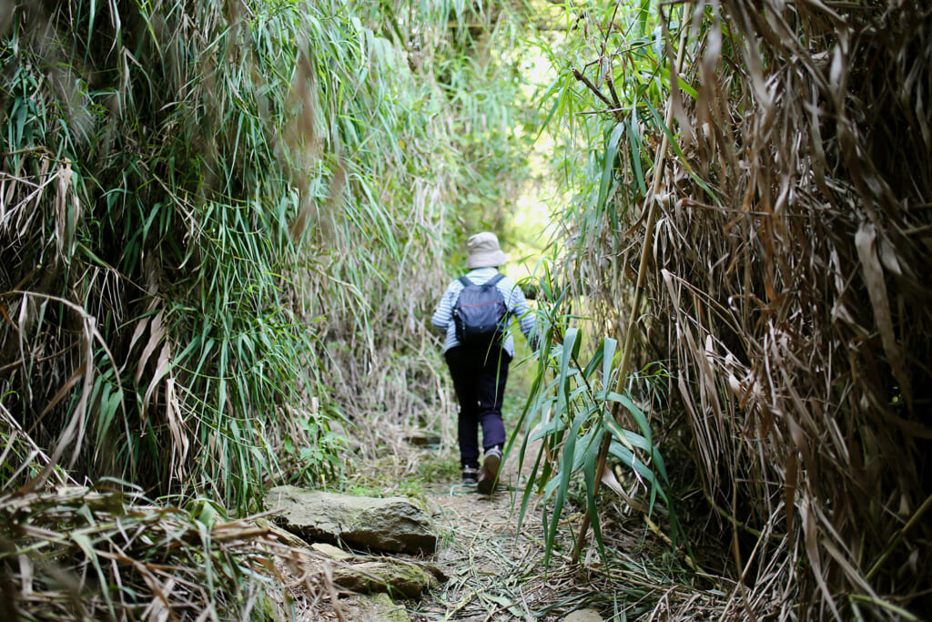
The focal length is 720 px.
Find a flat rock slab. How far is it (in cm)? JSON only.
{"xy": [352, 519], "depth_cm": 340.5}
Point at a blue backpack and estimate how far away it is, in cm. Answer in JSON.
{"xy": [480, 312], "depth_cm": 456.5}
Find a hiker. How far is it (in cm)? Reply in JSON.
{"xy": [481, 358], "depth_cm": 471.1}
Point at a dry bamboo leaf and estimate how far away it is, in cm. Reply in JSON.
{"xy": [881, 302], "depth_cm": 205.4}
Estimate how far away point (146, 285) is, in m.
3.45
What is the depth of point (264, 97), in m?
3.56
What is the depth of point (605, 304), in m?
3.60
